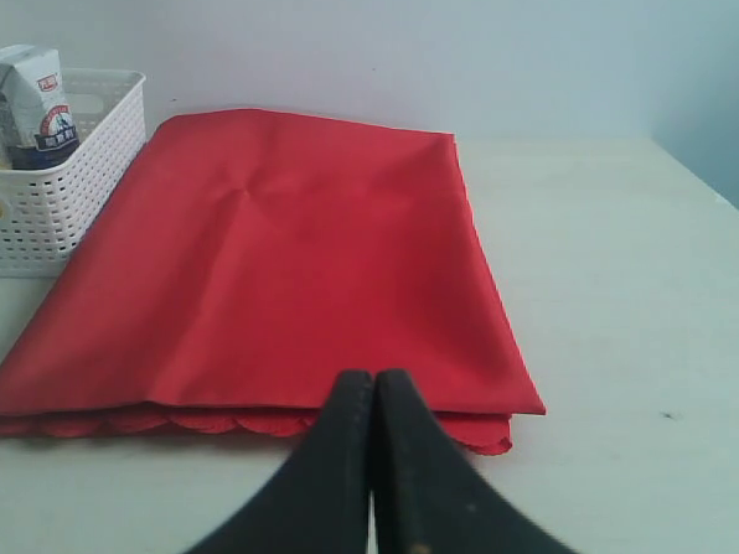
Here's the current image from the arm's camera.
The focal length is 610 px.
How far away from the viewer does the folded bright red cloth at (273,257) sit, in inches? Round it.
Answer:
18
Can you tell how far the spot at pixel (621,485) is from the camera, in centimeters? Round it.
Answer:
32
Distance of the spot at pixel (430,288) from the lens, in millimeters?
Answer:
422
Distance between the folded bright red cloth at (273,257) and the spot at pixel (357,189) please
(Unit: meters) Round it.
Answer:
0.13
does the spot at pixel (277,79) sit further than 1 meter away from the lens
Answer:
No.
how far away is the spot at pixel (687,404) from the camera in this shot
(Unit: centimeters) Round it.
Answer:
37
